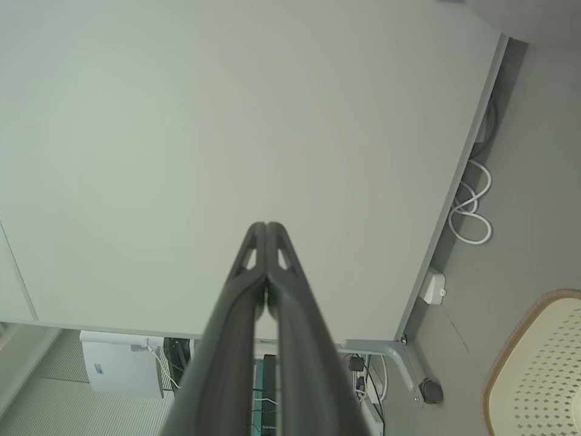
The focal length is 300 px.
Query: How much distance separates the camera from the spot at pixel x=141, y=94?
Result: 59.5 centimeters
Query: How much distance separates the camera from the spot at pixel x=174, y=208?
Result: 72.5 centimeters
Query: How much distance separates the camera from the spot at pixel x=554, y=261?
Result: 54.5 centimeters
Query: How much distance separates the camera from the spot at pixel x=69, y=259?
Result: 78.4 centimeters
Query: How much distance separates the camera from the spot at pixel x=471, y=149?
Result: 69.1 centimeters
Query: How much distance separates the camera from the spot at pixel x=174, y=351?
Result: 111.1 centimeters
